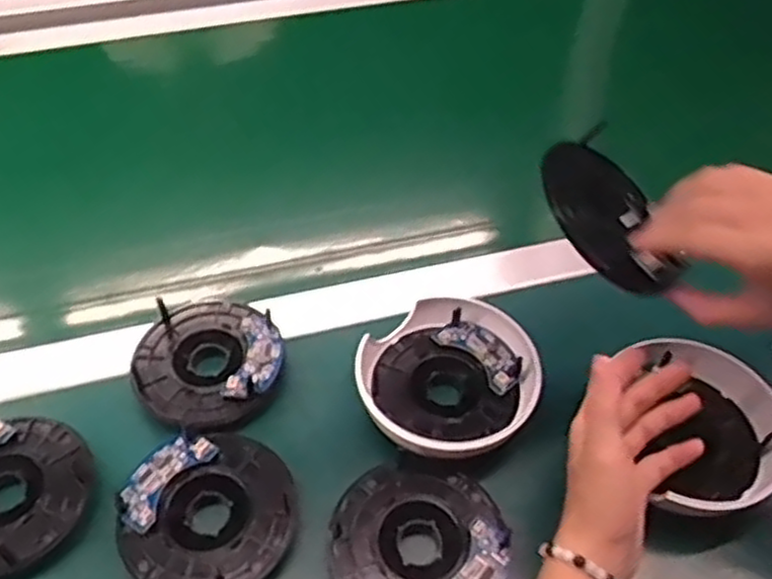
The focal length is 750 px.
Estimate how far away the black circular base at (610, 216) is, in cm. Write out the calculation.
Edges: (560, 142), (652, 295)
Actual span ~ 10.4 cm
Apparent span = sqrt((652 - 560)**2 + (295 - 142)**2) = 179 px
Depth = focal length * actual span / apparent span = 750 * 10.4 / 179 = 43.6 cm
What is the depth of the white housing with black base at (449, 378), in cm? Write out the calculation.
Edges: (353, 376), (543, 376)
Actual span ~ 12.5 cm
Apparent span = 543 - 353 = 190 px
Depth = focal length * actual span / apparent span = 750 * 12.5 / 190 = 49.3 cm
